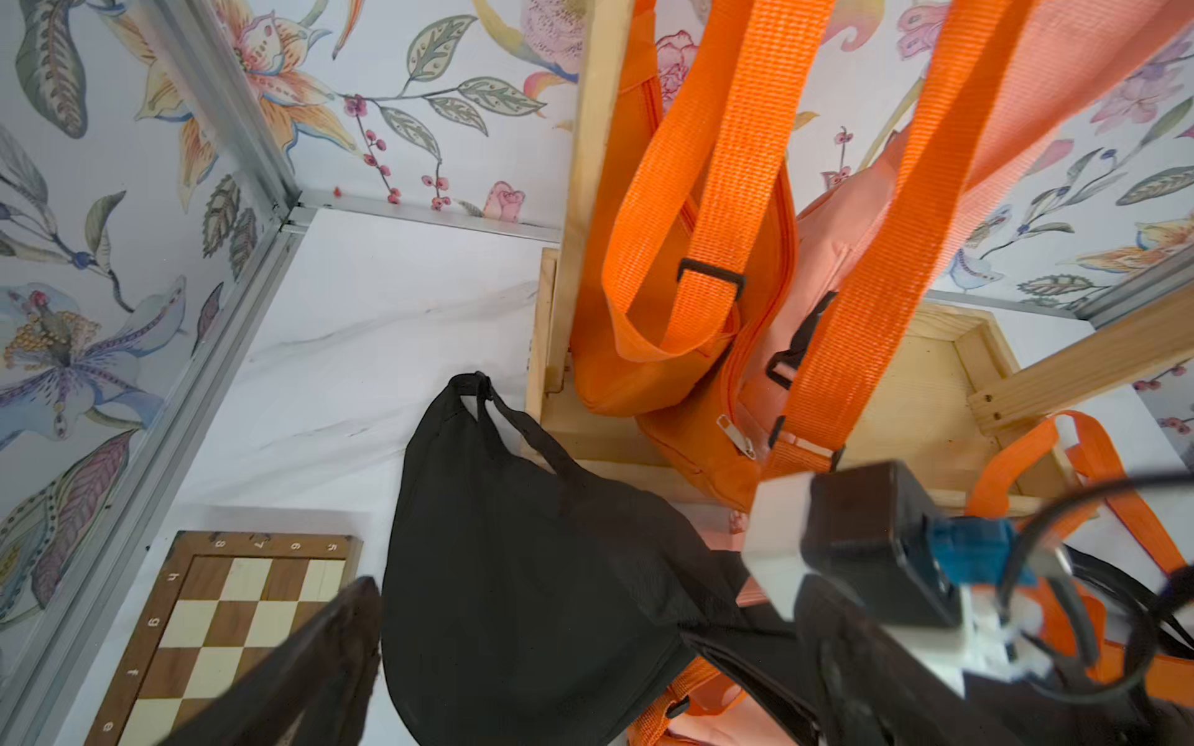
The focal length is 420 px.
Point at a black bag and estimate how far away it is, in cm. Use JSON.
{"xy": [553, 576], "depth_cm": 30.1}
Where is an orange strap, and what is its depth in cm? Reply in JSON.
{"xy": [756, 55], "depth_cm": 13.6}
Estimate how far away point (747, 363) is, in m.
0.260
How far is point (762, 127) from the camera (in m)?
0.146
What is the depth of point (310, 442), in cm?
37.4
